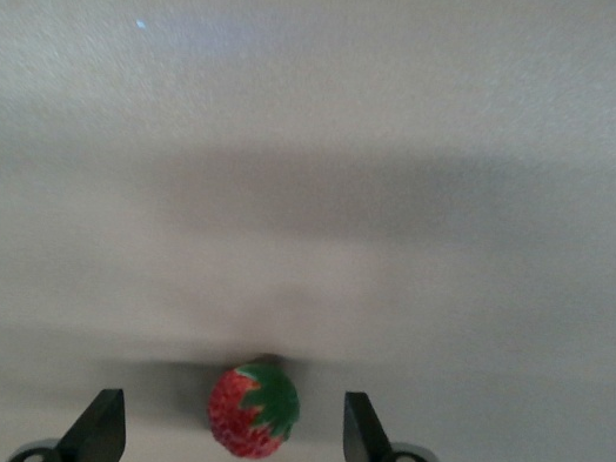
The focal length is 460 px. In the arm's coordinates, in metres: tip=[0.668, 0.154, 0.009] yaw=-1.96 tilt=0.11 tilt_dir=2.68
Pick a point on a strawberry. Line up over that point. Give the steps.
Strawberry: pixel (253, 410)
Going straight down, the gripper lands at: (237, 407)
Error right in the picture ≈ 0.007 m
Error up in the picture ≈ 0.007 m
Picture right, in the arm's axes = (cos(yaw), sin(yaw)) = (cos(-1.96), sin(-1.96)) = (-0.379, -0.925)
Picture up, in the arm's axes = (-sin(yaw), cos(yaw)) = (0.925, -0.379)
Move = error right · picture right + error up · picture up = 0.007 · (-0.379, -0.925) + 0.007 · (0.925, -0.379) = (0.004, -0.009) m
Target = tip + move = (0.668, 0.154) + (0.004, -0.009) = (0.672, 0.145) m
Distance to move = √(0.004² + (-0.009)²) = 0.010 m
Lined up already (within 0.02 m)? 0.010 < 0.02, so yes
